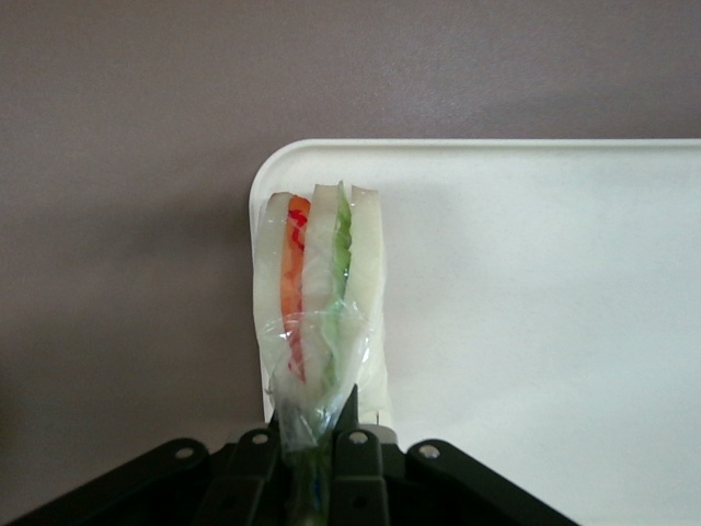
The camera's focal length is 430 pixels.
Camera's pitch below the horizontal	75 deg
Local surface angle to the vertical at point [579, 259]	89 deg
